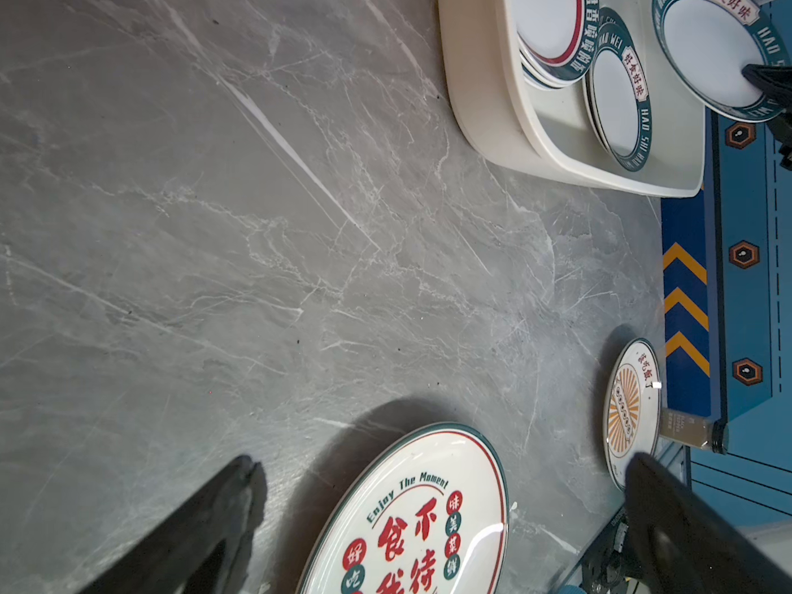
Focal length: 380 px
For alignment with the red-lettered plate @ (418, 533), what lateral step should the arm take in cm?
left: 1.7 centimeters
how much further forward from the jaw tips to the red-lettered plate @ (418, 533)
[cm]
11.5 centimeters
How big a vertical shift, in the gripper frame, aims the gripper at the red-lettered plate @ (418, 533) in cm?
down: 22.5 centimeters
